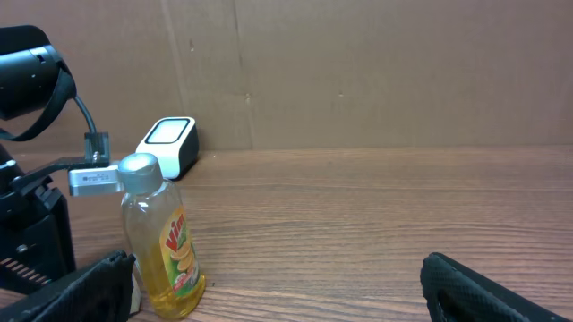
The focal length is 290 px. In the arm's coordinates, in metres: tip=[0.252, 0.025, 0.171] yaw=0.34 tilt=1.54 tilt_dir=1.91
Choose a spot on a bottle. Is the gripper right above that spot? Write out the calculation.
Bottle: pixel (156, 228)
Going straight down, the gripper lands: below the image
Gap right in the image ≈ -0.116 m
Gap up in the image ≈ 0.127 m
Image right, in the arm's axes = (cos(yaw), sin(yaw)) = (cos(0.34), sin(0.34)) = (0.943, 0.333)
Image up, in the arm's axes = (-sin(yaw), cos(yaw)) = (-0.333, 0.943)
Move = gap right × image right + gap up × image up = -0.116 × (0.943, 0.333) + 0.127 × (-0.333, 0.943) = (-0.152, 0.081) m
Goal = tip + move = (0.252, 0.025) + (-0.152, 0.081) = (0.100, 0.106) m
Length of the move = √((-0.152)² + 0.081²) = 0.172 m
Lined up (within 0.02 m)? 0.172 ≥ 0.02, so no
